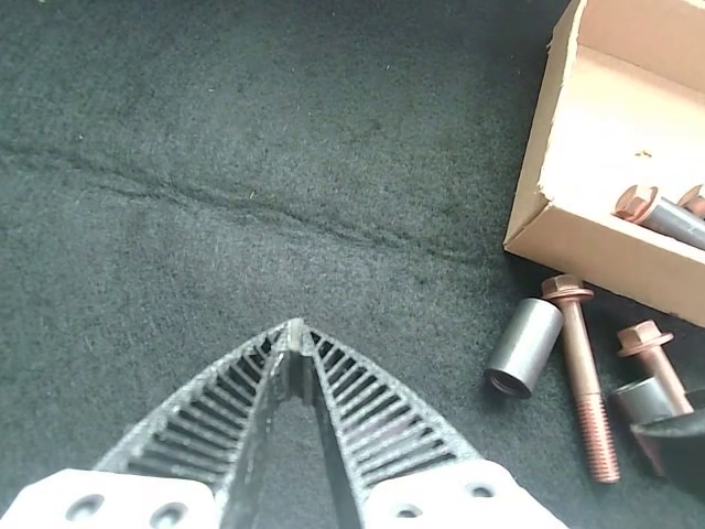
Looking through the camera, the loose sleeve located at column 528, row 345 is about 7 in away.
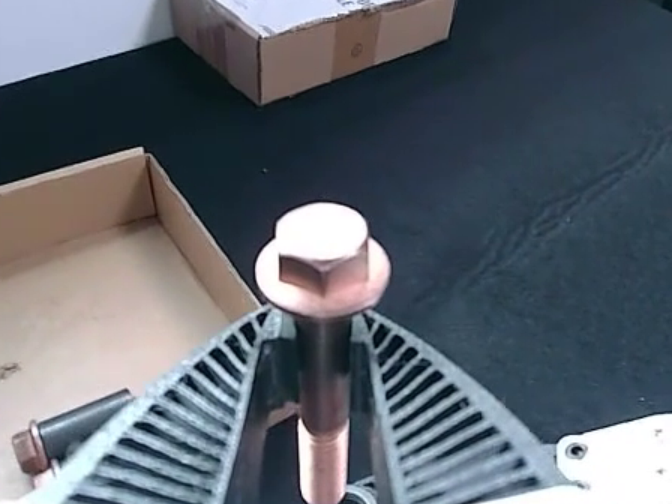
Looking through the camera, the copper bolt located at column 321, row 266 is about 4 in away.
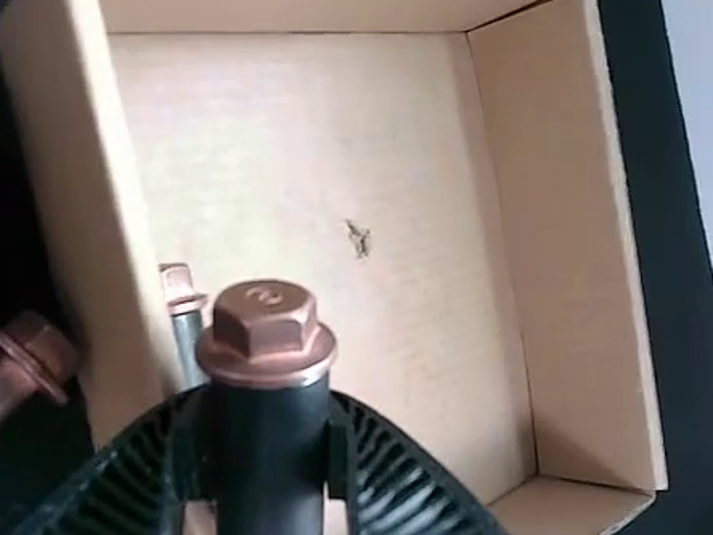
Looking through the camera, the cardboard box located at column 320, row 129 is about 9 in away.
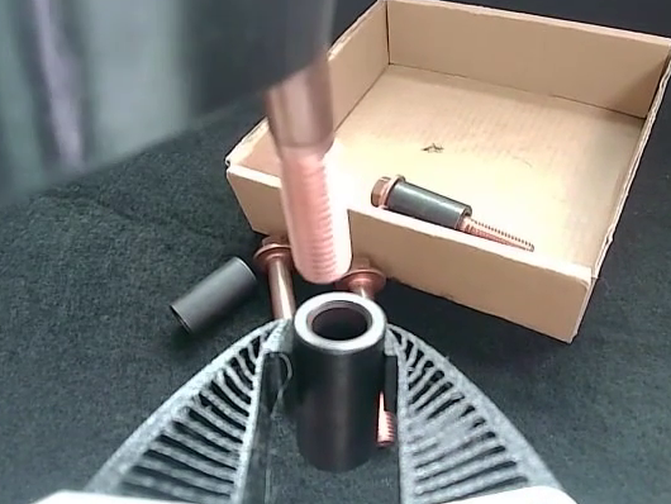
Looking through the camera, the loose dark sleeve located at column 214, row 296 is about 10 in away.
